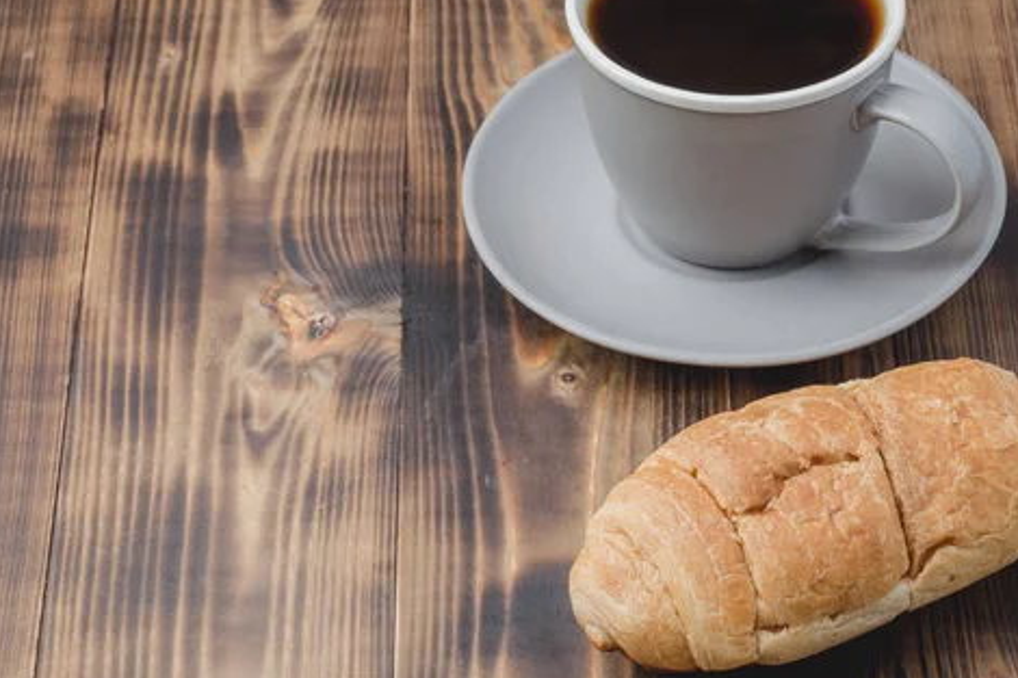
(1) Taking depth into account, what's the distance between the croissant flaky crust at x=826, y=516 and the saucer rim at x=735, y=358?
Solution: Roughly 6.6 centimetres in a straight line.
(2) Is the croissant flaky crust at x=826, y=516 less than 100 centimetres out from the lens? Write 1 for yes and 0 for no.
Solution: 1
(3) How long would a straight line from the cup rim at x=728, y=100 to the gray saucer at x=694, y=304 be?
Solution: I'd say 7.0 centimetres.
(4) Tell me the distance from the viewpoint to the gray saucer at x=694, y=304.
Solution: Roughly 69.6 centimetres.
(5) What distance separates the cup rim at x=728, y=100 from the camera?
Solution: The depth is 64.8 centimetres.
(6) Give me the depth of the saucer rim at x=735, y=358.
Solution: I'd say 66.7 centimetres.
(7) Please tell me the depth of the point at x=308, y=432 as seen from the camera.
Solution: I'd estimate 69.8 centimetres.
